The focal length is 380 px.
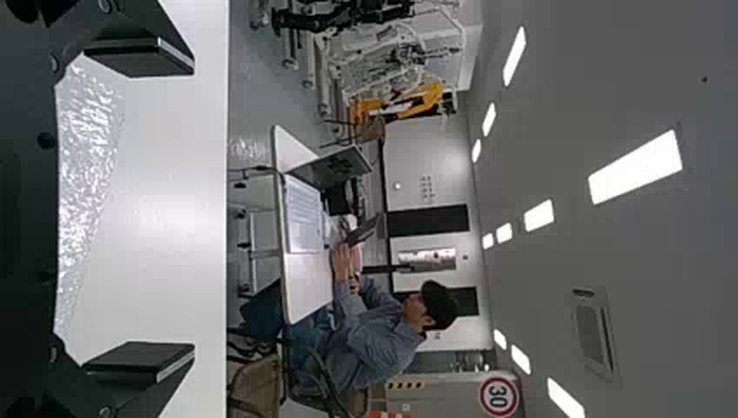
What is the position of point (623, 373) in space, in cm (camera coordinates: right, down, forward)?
(204.2, 136.0, 306.0)

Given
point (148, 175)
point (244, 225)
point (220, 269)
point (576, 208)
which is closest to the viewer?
point (148, 175)

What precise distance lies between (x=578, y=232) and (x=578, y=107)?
119.7cm

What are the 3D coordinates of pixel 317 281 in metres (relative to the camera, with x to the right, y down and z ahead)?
(-0.202, 0.265, 1.355)

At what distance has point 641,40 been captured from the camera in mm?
2557

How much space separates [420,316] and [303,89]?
288.2 centimetres

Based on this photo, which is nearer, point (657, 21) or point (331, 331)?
point (331, 331)

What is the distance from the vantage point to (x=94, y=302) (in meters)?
0.33

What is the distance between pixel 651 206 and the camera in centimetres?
258.1

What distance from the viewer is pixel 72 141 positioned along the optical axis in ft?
0.97

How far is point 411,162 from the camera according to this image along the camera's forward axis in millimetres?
7393

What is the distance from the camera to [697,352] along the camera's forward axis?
226.1cm

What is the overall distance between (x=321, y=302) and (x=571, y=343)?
12.058ft

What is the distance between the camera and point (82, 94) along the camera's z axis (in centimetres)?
31.0

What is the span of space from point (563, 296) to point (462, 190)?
3499mm

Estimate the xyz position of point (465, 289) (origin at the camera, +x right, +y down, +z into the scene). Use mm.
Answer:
(1798, 1625, 7432)

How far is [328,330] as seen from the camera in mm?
1847

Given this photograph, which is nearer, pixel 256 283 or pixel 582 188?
pixel 256 283

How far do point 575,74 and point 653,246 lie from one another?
1.77 meters

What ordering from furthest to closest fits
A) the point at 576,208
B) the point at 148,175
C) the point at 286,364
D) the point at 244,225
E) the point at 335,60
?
the point at 335,60, the point at 576,208, the point at 244,225, the point at 286,364, the point at 148,175

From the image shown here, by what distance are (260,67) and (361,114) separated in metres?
3.68

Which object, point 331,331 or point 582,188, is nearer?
point 331,331

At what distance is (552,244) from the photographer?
434.5 cm
